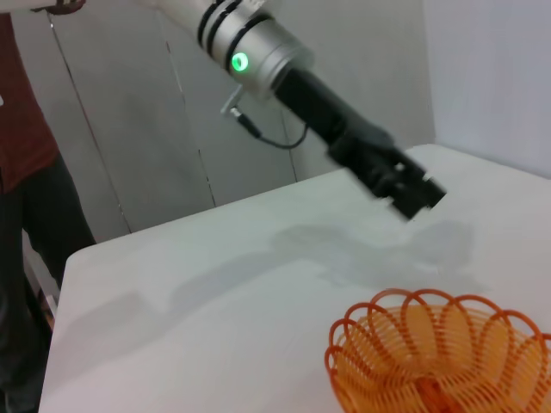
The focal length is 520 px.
Roughly how far is the basket at (439,353) from the spot at pixel (510,132) in the actual scene (feet)?
Answer:
roughly 1.5 feet
Roughly how far is the spot at pixel (220,133) from the spot at pixel (273,177) in the actual scene (feet)?
Answer:
roughly 0.9 feet
Roughly how far is the spot at pixel (454,166) from the spot at pixel (82,134) in the actual scene (feet)?
Answer:
roughly 5.6 feet
Roughly how far is the spot at pixel (111,16) from the spot at pixel (231,319) in the actual scene (feet)?
Answer:
roughly 5.7 feet
Please tell me the depth of the basket at (439,353) as seen from the camera. Answer in feet.
Answer:
I'd say 1.2 feet.
